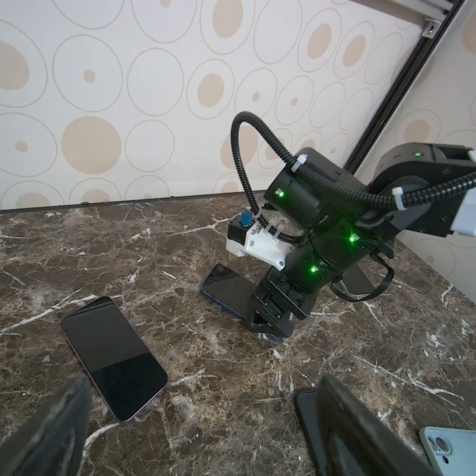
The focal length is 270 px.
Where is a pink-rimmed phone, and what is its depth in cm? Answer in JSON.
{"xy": [114, 354], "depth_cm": 33.1}
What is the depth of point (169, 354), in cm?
35.6
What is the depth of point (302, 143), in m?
0.726
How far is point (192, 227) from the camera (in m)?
0.549
